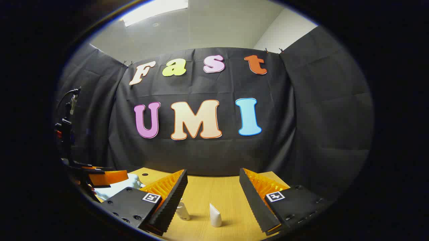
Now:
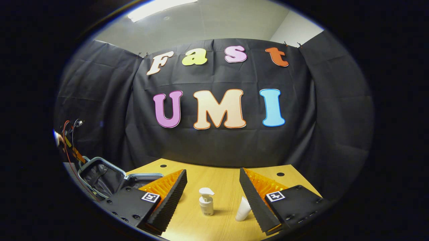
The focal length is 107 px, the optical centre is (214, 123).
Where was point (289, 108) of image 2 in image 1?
[266, 116]
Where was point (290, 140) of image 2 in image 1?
[268, 148]
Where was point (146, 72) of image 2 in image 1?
[129, 82]
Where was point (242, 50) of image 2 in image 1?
[221, 59]
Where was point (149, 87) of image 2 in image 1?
[131, 97]
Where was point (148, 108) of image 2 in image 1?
[129, 119]
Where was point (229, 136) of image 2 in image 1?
[206, 146]
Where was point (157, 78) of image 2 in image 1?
[138, 88]
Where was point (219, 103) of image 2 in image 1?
[195, 114]
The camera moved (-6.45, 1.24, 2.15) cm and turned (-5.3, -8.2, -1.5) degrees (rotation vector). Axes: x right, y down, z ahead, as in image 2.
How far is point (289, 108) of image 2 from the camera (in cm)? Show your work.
In image 1: (266, 116)
Lens distortion: too large to triangulate
Depth by eye ≈ 69.4 cm
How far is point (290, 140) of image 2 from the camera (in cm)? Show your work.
In image 1: (268, 148)
Lens distortion: too large to triangulate
Depth by eye ≈ 68.2 cm
